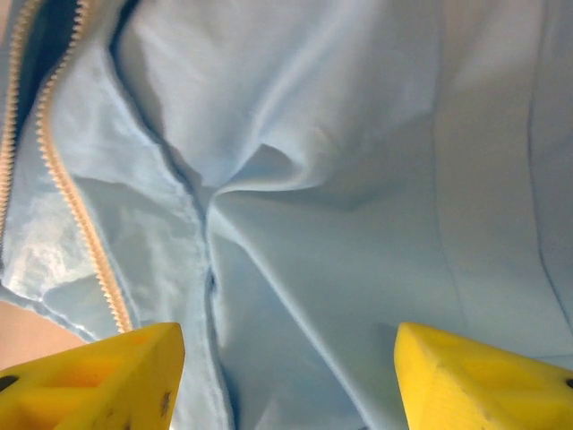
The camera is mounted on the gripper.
The zipper teeth at (x=76, y=207) and the point at (x=313, y=181) differ in depth, and the closer of them is the point at (x=313, y=181).
The straight-line distance between the zipper teeth at (x=76, y=207) and the point at (x=534, y=298) is 7.6 in.
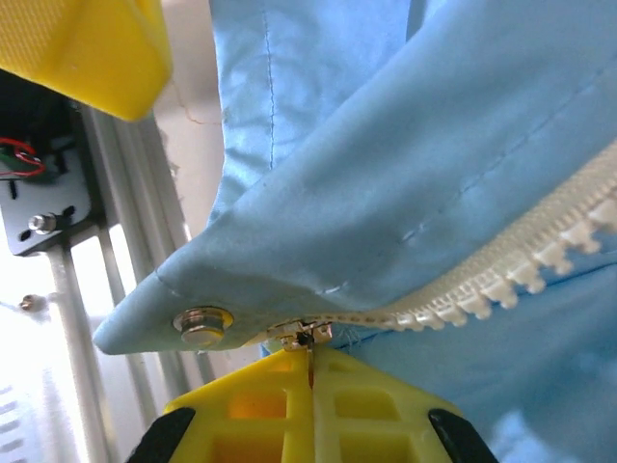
The metal snap button at (x=201, y=323) and the point at (x=36, y=141) differ in depth, and the closer of them is the metal snap button at (x=201, y=323).
The straight-line distance between the point at (x=165, y=306) and the metal snap button at (x=201, y=323) is 0.3 in.
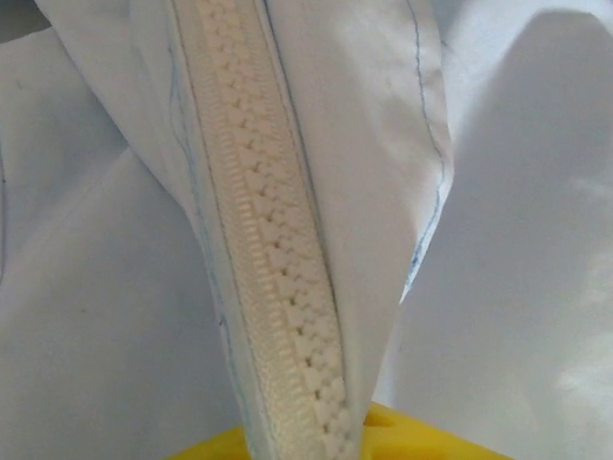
The pale blue jacket at (x=560, y=321) and the whitish zipper strip at (x=268, y=239) differ in depth, and the closer of them is the whitish zipper strip.
The straight-line distance between the pale blue jacket at (x=560, y=321) and the whitish zipper strip at (x=268, y=239) is 4.7 in.
